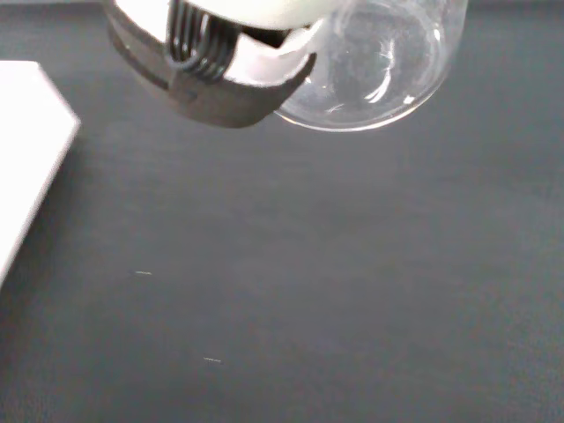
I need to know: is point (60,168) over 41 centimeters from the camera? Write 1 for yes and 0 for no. 0
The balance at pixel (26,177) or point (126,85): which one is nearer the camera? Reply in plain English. The balance at pixel (26,177) and point (126,85) differ in depth, and the closer of them is the balance at pixel (26,177).
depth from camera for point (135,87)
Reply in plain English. As far as I can tell, point (135,87) is 34.1 centimeters from the camera.
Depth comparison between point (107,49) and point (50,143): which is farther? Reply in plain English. Of point (107,49) and point (50,143), the one sitting further away is point (107,49).
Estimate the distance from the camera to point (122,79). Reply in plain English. The camera's distance to point (122,79) comes out to 34.7 centimeters.
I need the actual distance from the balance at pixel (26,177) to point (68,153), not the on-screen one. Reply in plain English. Measured in 3D, the distance from the balance at pixel (26,177) to point (68,153) is 3.7 centimeters.
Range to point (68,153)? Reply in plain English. Along the camera's viewing axis, point (68,153) is 31.8 centimeters out.
